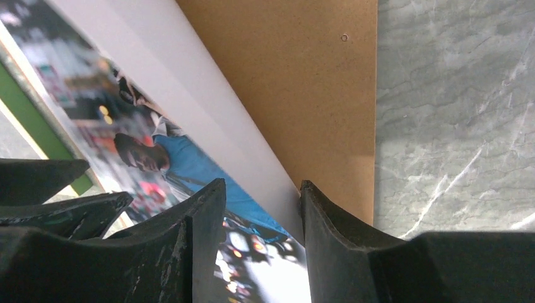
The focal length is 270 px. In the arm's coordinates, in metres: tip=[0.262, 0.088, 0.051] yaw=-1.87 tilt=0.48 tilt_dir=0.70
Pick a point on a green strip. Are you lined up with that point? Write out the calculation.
Green strip: pixel (17, 102)
Going straight down, the gripper lands at: (288, 145)
Gap right in the picture ≈ -0.278 m
Gap up in the picture ≈ -0.014 m, after correcting for the viewing angle (in raw pixels, the point is above the landing spot)
Picture right, in the arm's axes = (cos(yaw), sin(yaw)) = (cos(-1.87), sin(-1.87)) = (-0.295, -0.956)
Picture up, in the arm's axes = (-sin(yaw), cos(yaw)) = (0.956, -0.295)
Move = gap right * picture right + gap up * picture up = -0.278 * (-0.295, -0.956) + (-0.014) * (0.956, -0.295) = (0.069, 0.270) m
Goal = tip + move = (0.262, 0.088) + (0.069, 0.270) = (0.331, 0.358) m
Length of the move = sqrt(0.069^2 + 0.270^2) = 0.279 m
Lined up (within 0.02 m)? 0.279 >= 0.02, so no
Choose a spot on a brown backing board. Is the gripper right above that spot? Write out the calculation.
Brown backing board: pixel (299, 72)
Going straight down, the gripper lands at: (288, 145)
Gap right in the picture ≈ 0.006 m
Gap up in the picture ≈ 0.050 m
Picture right, in the arm's axes = (cos(yaw), sin(yaw)) = (cos(-1.87), sin(-1.87)) = (-0.295, -0.956)
Picture up, in the arm's axes = (-sin(yaw), cos(yaw)) = (0.956, -0.295)
Move = gap right * picture right + gap up * picture up = 0.006 * (-0.295, -0.956) + 0.050 * (0.956, -0.295) = (0.046, -0.020) m
Goal = tip + move = (0.262, 0.088) + (0.046, -0.020) = (0.308, 0.068) m
Length of the move = sqrt(0.046^2 + (-0.020)^2) = 0.050 m
Lined up (within 0.02 m)? 0.050 >= 0.02, so no
